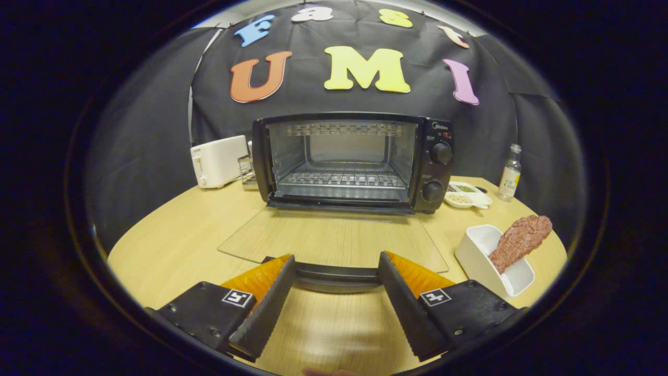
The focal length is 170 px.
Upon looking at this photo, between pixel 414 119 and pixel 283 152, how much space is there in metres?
0.26

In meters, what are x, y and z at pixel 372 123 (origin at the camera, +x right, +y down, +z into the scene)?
(0.055, -0.130, 0.245)

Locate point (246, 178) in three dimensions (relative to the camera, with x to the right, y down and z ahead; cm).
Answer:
(-29.7, -5.9, 49.2)

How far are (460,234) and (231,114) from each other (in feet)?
3.07

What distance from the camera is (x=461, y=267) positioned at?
0.574 feet

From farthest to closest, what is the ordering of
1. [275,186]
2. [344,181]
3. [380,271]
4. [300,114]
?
[344,181] > [275,186] > [300,114] > [380,271]

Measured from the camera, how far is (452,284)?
0.251 feet

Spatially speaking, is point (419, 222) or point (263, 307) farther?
point (419, 222)

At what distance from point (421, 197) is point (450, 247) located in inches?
4.48

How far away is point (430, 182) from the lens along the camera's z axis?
263mm

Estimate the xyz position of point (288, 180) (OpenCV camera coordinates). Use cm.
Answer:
(-10.4, -3.5, 34.6)

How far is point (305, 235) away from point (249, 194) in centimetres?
25.1

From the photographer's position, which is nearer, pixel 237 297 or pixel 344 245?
pixel 237 297

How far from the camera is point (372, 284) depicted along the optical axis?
143mm

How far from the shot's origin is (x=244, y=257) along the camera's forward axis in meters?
0.21

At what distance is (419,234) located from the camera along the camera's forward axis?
25.3cm

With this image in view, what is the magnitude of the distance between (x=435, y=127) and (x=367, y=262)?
0.25m

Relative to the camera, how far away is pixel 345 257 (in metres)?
0.22

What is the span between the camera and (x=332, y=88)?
21.48 inches

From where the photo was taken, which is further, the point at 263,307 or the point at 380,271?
the point at 380,271

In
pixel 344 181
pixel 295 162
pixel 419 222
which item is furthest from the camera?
pixel 295 162

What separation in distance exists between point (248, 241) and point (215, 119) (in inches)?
29.99

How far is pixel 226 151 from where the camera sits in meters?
0.46
